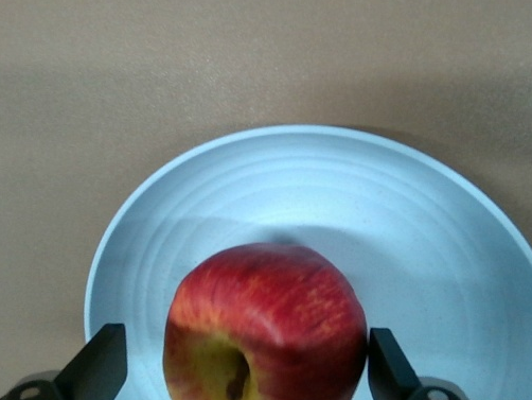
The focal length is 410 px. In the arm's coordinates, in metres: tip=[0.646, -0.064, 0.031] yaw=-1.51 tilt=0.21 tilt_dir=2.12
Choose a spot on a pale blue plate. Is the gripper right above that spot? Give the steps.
Pale blue plate: at (429, 222)
Going straight down, the gripper lands at: (247, 351)
Offset right in the image ≈ 0.070 m
Offset up in the image ≈ 0.051 m
Image right, in the arm's axes = (cos(yaw), sin(yaw)) = (cos(-1.51), sin(-1.51)) = (0.061, -0.998)
Image up, in the arm's axes = (-sin(yaw), cos(yaw)) = (0.998, 0.061)
Move = offset right * image right + offset up * image up = 0.070 * (0.061, -0.998) + 0.051 * (0.998, 0.061) = (0.055, -0.067) m
Goal = tip + move = (0.646, -0.064) + (0.055, -0.067) = (0.701, -0.131) m
Distance to move = sqrt(0.055^2 + (-0.067)^2) = 0.087 m
Lined up (within 0.02 m)? 0.087 >= 0.02, so no
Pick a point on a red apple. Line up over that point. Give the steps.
Red apple: at (265, 345)
Going straight down, the gripper lands at: (247, 351)
Offset right in the image ≈ 0.013 m
Offset up in the image ≈ 0.021 m
Image right, in the arm's axes = (cos(yaw), sin(yaw)) = (cos(-1.51), sin(-1.51)) = (0.061, -0.998)
Image up, in the arm's axes = (-sin(yaw), cos(yaw)) = (0.998, 0.061)
Move = offset right * image right + offset up * image up = 0.013 * (0.061, -0.998) + 0.021 * (0.998, 0.061) = (0.022, -0.012) m
Goal = tip + move = (0.646, -0.064) + (0.022, -0.012) = (0.668, -0.076) m
Distance to move = sqrt(0.022^2 + (-0.012)^2) = 0.025 m
Lined up before moving (within 0.02 m)? 0.025 >= 0.02, so no
